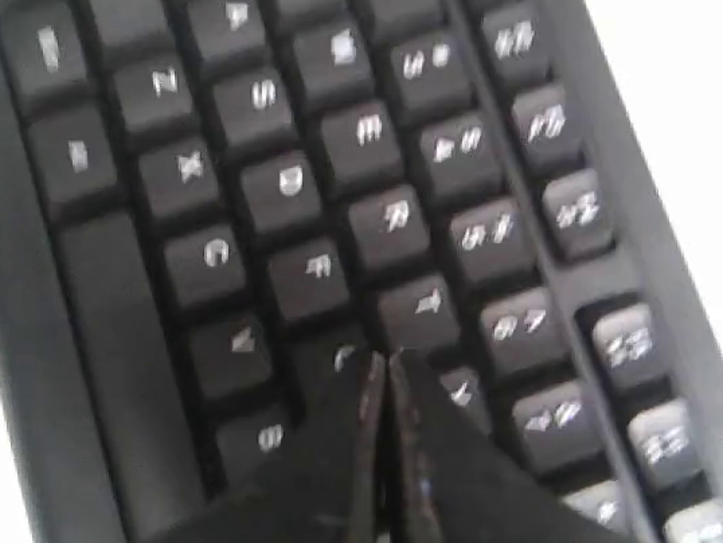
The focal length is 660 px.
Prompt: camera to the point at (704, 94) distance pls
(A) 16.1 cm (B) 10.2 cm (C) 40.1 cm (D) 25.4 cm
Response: (A) 16.1 cm

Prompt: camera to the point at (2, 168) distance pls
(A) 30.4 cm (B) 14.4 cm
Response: (B) 14.4 cm

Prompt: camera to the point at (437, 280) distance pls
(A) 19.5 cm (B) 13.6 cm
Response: (B) 13.6 cm

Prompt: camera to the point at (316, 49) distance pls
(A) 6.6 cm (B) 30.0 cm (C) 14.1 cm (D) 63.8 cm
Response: (C) 14.1 cm

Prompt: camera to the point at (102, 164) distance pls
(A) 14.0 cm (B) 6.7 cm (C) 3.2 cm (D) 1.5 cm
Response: (A) 14.0 cm

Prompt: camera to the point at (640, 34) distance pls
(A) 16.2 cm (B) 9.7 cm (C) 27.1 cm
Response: (A) 16.2 cm

